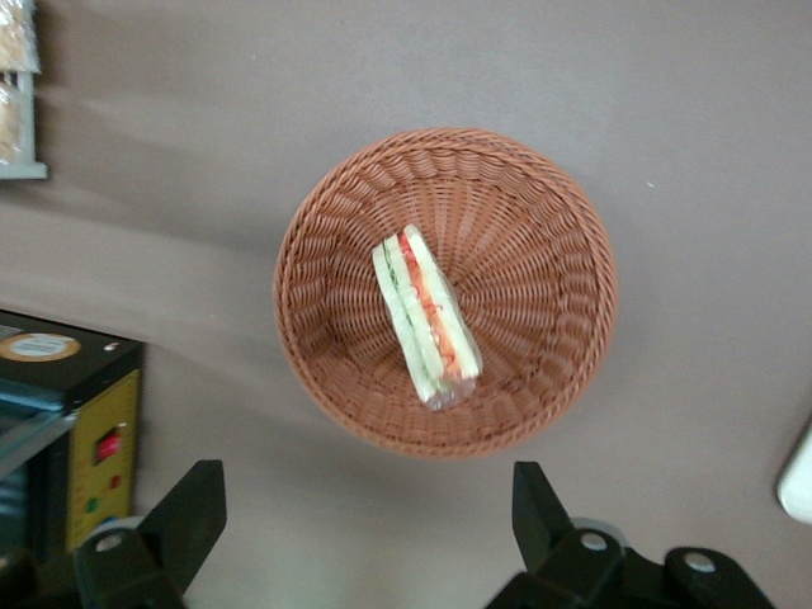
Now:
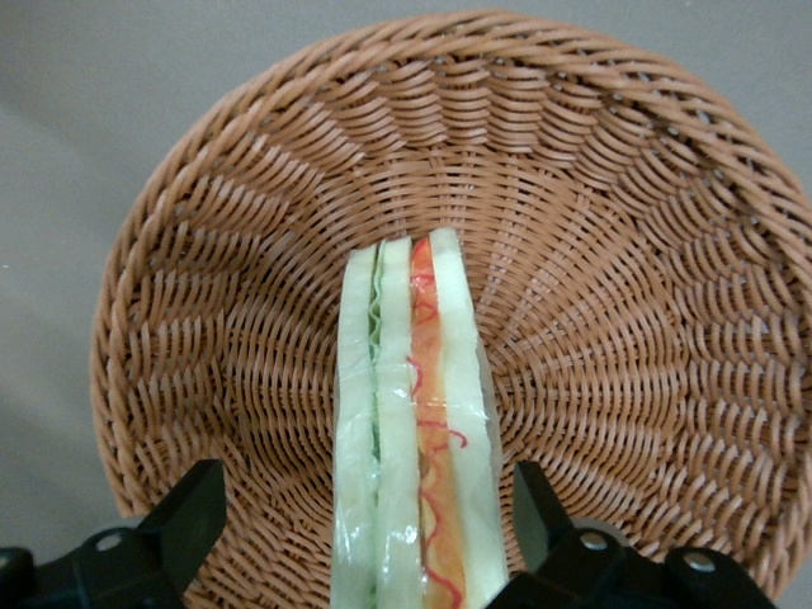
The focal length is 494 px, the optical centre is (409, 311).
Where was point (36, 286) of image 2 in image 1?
[229, 320]
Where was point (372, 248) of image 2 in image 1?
[381, 243]
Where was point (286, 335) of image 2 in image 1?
[356, 299]
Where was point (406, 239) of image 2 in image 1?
[394, 235]
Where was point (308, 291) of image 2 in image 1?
[359, 274]
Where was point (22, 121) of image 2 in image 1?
[198, 244]
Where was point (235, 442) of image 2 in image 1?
[350, 360]
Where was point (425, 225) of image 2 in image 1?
[401, 225]
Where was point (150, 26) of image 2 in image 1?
[242, 179]
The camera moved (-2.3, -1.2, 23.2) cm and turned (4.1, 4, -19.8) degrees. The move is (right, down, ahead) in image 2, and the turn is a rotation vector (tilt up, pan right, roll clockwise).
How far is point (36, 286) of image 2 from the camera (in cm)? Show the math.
Same point in image 1: (229, 320)
Lens distortion: small
Corrected for the turn = (229, 320) rotated by (-4.1, -4, 19.8) degrees = (191, 286)
Parallax in x = 191 - 36 = 155 px
Pixels from centre = 191 - 409 = -218 px
Depth = (focal length × move right - pixels from centre × move ahead) / parallax = (494 × (-2.3) - (-218) × 23.2) / 155 = (-1136.2 - (-5057.6)) / 155 = 3921.4 / 155 = 25.3 cm
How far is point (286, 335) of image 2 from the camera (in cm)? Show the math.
Same point in image 1: (356, 299)
Lens distortion: small
Corrected for the turn = (356, 299) rotated by (-4.1, -4, 19.8) degrees = (323, 310)
Parallax in x = 323 - 286 = 37 px
Pixels from centre = 323 - 409 = -86 px
Depth = (focal length × move right - pixels from centre × move ahead) / parallax = (494 × (-2.3) - (-86) × 23.2) / 37 = (-1136.2 - (-1995.2)) / 37 = 859 / 37 = 23.2 cm
